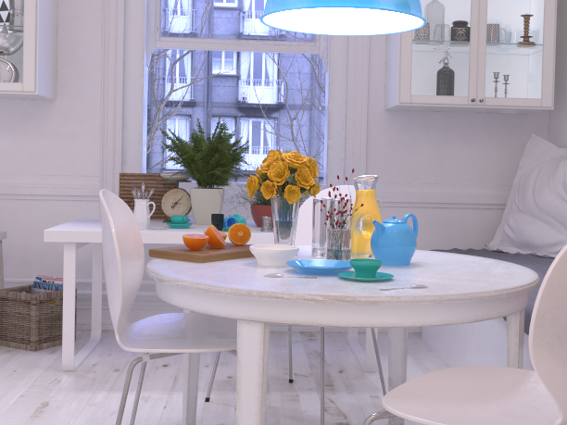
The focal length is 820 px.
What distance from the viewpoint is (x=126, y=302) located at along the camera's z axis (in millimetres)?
2424

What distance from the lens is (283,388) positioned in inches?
134

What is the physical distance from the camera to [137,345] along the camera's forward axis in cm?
221

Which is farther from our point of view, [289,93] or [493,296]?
[289,93]

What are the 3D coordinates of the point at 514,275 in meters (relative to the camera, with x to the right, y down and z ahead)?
(0.65, 0.18, 2.28)

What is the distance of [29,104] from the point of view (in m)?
4.47

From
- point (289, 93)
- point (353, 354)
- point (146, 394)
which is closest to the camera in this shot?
point (146, 394)

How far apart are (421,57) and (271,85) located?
3800 mm

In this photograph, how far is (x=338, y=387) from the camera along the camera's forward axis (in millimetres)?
3431

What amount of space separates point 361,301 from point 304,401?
145 cm

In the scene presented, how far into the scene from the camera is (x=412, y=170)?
4.58 meters

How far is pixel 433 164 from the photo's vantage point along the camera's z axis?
15.0 ft

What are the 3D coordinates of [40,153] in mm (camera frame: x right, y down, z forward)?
(-1314, -322, 4492)

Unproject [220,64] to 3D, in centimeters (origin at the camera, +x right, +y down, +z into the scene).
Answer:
(-59, -141, 780)

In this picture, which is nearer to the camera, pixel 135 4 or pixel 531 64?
pixel 531 64

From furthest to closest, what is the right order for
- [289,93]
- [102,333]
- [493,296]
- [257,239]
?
[289,93] → [102,333] → [257,239] → [493,296]

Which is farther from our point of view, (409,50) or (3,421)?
(409,50)

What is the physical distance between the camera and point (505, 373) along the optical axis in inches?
75.9

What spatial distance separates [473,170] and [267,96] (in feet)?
11.8

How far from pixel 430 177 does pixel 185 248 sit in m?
2.32

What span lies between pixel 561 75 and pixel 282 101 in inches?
149

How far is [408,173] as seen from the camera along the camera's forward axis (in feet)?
15.0

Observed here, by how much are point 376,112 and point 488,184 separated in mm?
757
